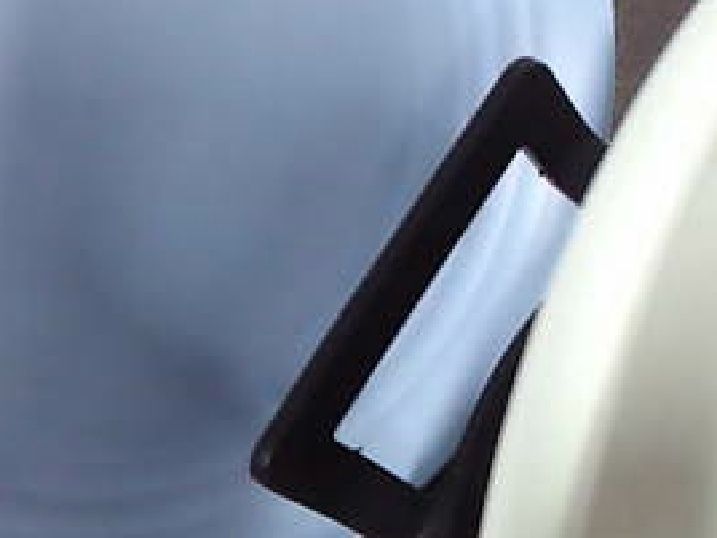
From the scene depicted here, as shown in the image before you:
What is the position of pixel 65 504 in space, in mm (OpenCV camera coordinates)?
(-59, 48, 253)

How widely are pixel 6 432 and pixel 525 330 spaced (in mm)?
116

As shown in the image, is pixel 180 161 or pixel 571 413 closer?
pixel 571 413

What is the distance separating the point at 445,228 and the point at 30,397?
0.089m

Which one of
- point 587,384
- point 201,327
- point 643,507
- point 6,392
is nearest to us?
point 587,384

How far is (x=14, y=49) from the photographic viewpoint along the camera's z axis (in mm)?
231

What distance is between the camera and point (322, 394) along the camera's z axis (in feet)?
0.813

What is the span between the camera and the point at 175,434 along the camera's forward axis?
270 millimetres

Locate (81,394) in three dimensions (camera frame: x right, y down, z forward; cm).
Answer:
(-5.6, 2.6, 25.5)

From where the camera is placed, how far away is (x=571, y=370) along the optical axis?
3.69 inches

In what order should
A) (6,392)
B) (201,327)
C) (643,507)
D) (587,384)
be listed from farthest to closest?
(201,327) → (6,392) → (643,507) → (587,384)

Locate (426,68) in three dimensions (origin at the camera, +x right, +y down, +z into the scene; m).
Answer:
(0.016, -0.046, 0.277)

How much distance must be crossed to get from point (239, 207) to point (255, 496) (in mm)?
66

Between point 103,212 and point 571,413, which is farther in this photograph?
point 103,212

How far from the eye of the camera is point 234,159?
264 millimetres

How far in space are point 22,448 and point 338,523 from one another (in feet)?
0.241

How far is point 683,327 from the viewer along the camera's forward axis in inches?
4.89

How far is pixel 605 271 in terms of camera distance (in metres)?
0.094

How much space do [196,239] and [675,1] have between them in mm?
156

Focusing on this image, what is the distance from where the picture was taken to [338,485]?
0.262m

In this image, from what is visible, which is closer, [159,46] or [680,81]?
[680,81]

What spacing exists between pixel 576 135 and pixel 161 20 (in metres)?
0.093

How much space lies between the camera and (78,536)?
25.4 cm
